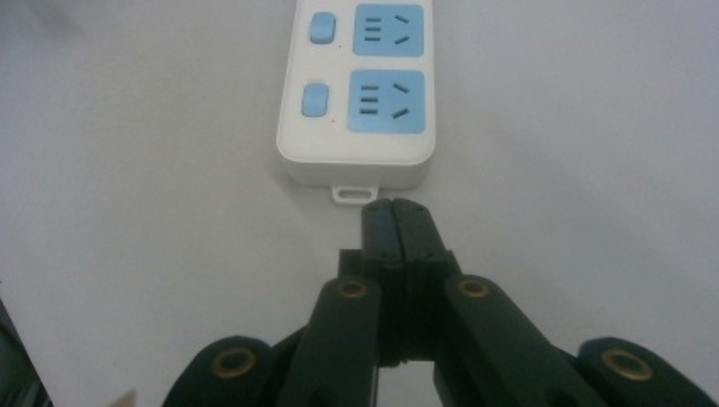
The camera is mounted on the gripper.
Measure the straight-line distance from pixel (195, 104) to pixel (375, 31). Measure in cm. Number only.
10.6
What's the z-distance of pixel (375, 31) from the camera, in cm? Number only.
18.2
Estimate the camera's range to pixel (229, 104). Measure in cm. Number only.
20.4
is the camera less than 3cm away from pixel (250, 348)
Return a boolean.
False
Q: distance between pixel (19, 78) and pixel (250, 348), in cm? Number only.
25.4
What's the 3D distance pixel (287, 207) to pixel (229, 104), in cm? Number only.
7.1
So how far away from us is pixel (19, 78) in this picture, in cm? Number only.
21.3
